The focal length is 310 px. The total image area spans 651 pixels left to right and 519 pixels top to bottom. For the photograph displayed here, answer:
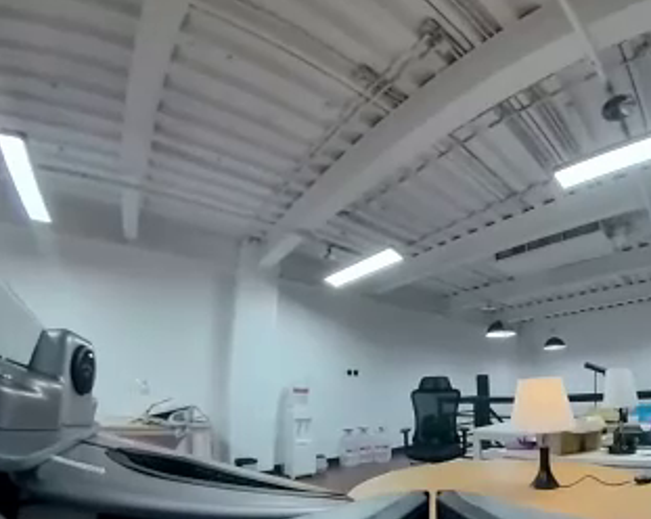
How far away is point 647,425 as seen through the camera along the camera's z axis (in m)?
0.763

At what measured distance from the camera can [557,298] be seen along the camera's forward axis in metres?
4.349

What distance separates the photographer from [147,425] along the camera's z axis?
2497mm

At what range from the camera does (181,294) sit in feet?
12.666

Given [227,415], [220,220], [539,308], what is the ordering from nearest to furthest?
1. [227,415]
2. [220,220]
3. [539,308]

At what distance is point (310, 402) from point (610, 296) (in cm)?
498.2

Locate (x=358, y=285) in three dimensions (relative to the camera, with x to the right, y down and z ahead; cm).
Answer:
(52.1, 40.8, 508.6)

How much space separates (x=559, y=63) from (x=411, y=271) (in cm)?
337.7

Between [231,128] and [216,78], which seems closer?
[216,78]

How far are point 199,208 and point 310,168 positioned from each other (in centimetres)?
147.7

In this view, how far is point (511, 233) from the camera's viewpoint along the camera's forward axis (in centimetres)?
308.2

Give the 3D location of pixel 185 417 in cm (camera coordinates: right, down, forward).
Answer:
(-129.4, 128.6, 258.3)

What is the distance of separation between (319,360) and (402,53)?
12.385ft

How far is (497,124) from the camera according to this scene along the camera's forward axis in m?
2.091

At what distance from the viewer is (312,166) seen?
2.920 metres

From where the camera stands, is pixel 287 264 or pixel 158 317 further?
pixel 287 264

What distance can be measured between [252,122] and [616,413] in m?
3.245

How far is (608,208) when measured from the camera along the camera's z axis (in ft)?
7.180

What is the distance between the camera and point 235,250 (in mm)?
4347

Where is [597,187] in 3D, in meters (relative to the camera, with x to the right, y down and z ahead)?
(2.466, -0.846, 2.305)

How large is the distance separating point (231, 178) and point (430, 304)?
4.076 metres

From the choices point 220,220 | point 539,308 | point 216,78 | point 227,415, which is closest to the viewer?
point 216,78
